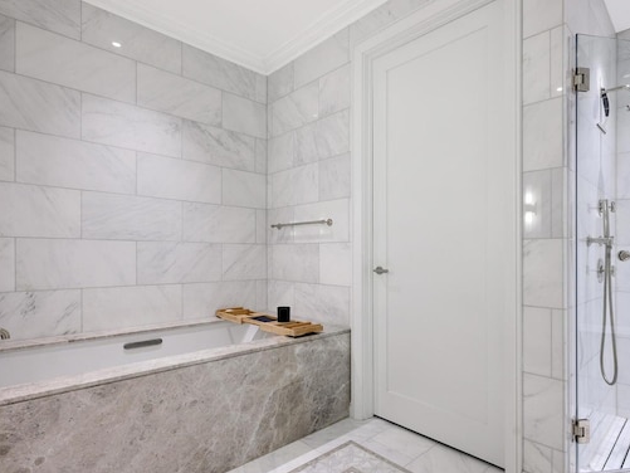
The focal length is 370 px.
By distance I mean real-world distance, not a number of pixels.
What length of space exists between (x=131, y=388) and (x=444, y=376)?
4.83 ft

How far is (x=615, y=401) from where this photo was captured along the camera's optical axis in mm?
1704

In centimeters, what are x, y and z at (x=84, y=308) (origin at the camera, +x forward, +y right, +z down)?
(220, -131, 42)

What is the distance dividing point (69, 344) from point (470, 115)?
2381 millimetres

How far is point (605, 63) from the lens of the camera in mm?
1641

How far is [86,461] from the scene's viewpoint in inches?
54.0

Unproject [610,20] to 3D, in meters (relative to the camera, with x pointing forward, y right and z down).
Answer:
(2.14, 1.74, -1.27)

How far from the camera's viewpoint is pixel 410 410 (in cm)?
205

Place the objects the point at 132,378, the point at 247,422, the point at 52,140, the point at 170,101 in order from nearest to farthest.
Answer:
the point at 132,378 → the point at 247,422 → the point at 52,140 → the point at 170,101

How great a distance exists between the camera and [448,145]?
1903 mm

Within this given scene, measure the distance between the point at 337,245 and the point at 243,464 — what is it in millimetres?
1308

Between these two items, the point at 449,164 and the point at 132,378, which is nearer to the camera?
the point at 132,378

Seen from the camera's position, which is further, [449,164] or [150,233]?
[150,233]

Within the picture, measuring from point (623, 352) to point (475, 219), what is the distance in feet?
3.17

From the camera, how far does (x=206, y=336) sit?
2528 millimetres

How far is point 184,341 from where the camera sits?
243cm

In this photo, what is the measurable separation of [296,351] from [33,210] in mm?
1576

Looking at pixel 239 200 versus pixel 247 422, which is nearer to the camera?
pixel 247 422

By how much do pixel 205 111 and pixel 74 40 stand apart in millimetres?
787

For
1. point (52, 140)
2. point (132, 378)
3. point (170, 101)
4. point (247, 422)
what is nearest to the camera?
point (132, 378)

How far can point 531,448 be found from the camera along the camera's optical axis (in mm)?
1460

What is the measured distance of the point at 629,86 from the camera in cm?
170

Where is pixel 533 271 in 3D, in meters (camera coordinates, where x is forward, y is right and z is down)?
(1.49, 0.91, 0.14)
